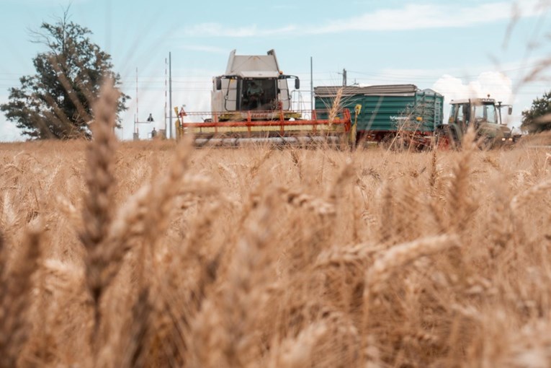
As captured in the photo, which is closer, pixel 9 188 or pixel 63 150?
pixel 9 188

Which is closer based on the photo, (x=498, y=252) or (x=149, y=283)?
(x=149, y=283)

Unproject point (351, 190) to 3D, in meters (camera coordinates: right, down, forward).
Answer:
(0.22, 0.02, 1.66)

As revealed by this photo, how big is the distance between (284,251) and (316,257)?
1.31 ft

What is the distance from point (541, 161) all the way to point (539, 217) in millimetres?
3101

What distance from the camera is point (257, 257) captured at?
68 centimetres

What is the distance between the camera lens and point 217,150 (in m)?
6.76

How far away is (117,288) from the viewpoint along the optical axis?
1.28m

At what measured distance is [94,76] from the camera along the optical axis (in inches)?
1554

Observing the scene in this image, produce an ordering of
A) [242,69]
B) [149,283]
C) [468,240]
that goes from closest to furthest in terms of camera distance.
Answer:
[149,283]
[468,240]
[242,69]

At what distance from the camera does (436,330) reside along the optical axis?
4.14ft

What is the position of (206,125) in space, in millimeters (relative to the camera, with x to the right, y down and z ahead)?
(-1770, -1502, 14773)

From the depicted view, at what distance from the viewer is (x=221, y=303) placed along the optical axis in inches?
32.9

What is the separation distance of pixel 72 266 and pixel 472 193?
190 centimetres

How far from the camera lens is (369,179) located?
4.00 meters

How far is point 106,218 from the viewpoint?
2.69 feet

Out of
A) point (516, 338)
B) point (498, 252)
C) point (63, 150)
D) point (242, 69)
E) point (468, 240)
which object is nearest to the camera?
point (516, 338)

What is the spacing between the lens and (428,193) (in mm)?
2834

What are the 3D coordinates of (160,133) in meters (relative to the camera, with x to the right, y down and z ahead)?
(-0.32, -0.14, 1.62)

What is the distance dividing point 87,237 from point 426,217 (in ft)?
3.45

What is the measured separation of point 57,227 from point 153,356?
1641mm

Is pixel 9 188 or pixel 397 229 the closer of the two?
pixel 397 229

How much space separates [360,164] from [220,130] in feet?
40.0
